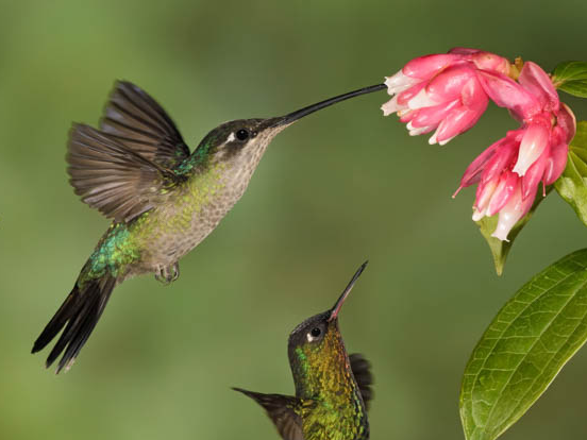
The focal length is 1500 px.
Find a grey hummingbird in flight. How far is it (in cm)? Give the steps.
Pixel: (153, 196)
Endpoints: (35, 352), (376, 84)
Size in pixels = sqrt((376 - 35)^2 + (352 - 84)^2) = 434 px
Real size ≈ 12.8 cm
Depth = focal length * real size / size in pixels = 1500 * 12.8 / 434 = 44.2 cm
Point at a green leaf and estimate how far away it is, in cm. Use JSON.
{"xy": [537, 339], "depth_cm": 46.0}
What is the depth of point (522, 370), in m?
0.455
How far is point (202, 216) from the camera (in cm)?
43.7
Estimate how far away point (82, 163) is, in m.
0.431
